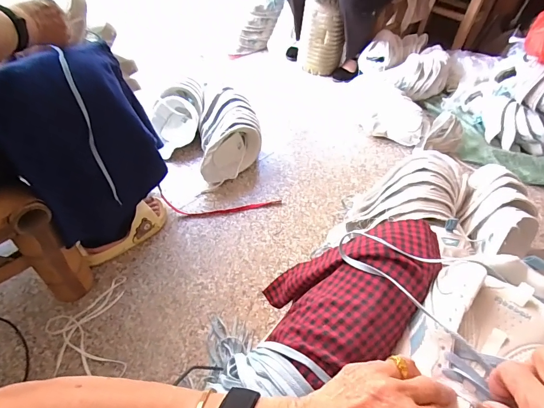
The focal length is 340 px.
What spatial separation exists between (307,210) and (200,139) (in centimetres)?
43.5

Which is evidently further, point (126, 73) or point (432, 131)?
point (432, 131)

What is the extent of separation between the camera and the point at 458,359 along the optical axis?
30.9cm

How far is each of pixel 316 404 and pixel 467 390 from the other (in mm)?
150

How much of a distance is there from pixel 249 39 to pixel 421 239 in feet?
4.938

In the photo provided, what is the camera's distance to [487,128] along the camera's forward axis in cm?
128.8

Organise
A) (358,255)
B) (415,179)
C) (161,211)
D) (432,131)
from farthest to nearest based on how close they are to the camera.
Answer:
(432,131), (161,211), (415,179), (358,255)

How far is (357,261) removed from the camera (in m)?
0.389

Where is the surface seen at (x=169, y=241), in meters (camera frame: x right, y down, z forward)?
(-0.278, 0.101, 0.919)

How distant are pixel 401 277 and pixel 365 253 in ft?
0.149

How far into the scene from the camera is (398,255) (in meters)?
0.372

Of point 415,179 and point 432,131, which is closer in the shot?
point 415,179

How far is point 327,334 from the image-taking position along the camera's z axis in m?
0.344

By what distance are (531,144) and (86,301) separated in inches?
58.59

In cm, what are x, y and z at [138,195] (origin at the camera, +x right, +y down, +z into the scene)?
(-32.4, -2.0, 82.8)

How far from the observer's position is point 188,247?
907 millimetres

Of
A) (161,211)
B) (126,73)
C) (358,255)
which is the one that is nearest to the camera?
(358,255)

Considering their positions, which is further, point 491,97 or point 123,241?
point 491,97

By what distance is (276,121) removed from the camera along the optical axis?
1.265 metres

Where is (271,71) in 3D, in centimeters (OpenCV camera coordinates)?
(-0.3, -60.1, 154.5)

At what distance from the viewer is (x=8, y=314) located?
74.9cm

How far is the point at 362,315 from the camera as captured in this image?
349 mm

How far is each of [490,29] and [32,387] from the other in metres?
2.062
